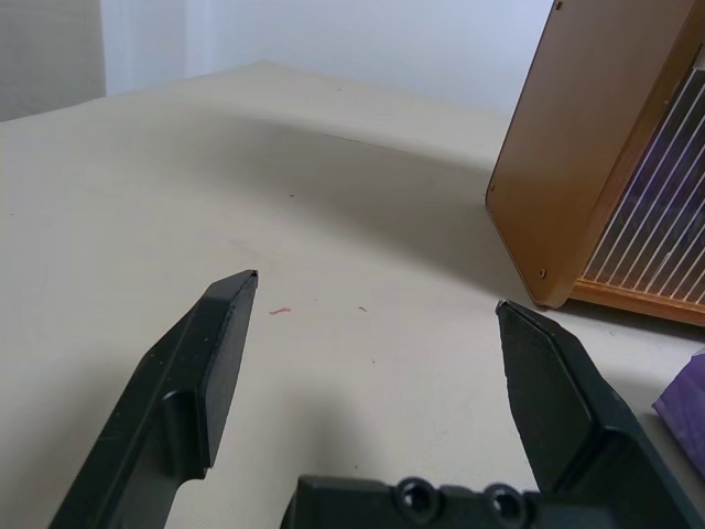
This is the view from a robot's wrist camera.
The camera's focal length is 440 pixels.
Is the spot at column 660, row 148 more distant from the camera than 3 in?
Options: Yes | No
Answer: Yes
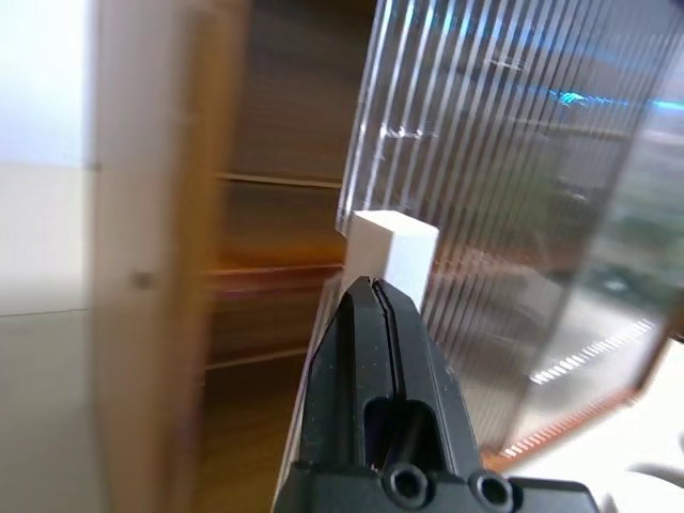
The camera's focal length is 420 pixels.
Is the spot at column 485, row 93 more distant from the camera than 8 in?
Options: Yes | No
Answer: No
